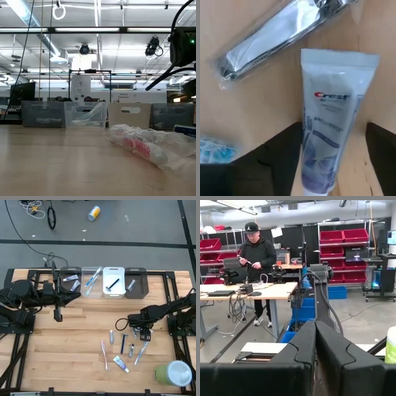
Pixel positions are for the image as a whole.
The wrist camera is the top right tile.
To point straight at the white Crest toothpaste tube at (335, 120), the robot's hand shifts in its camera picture up.
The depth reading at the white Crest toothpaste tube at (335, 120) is 0.082 metres.
